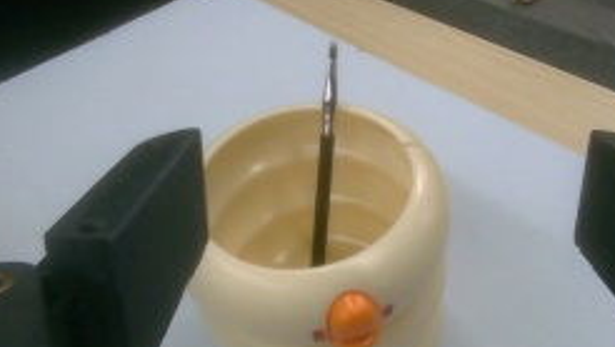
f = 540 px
[request] Any idea how far point (433, 36) is from point (581, 21)?
A) 139.2cm
B) 260.8cm
[reply] A) 139.2cm
[request] From the camera, how far is point (581, 21)?
A) 112.6cm
B) 159.5cm
[reply] B) 159.5cm
[request] Estimate depth: point (41, 98).
A) 22.8cm
B) 42.9cm
[reply] B) 42.9cm
[request] What's the depth of point (316, 230) in this frame?
A) 12.7cm
B) 22.2cm
[reply] B) 22.2cm
